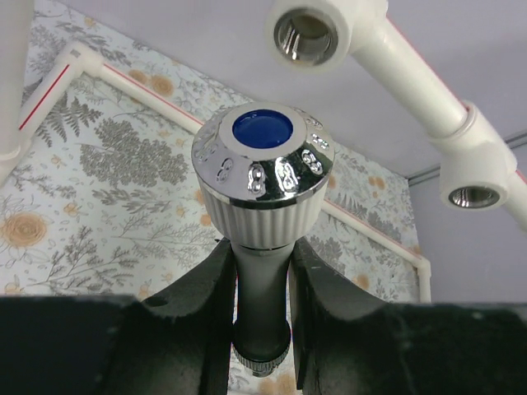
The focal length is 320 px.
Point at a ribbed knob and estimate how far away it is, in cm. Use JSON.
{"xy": [264, 155], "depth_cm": 7.6}
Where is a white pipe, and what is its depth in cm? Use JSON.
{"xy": [389, 57], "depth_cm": 16.9}
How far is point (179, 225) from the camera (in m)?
0.481
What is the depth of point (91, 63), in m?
0.448
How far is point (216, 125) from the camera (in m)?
0.085
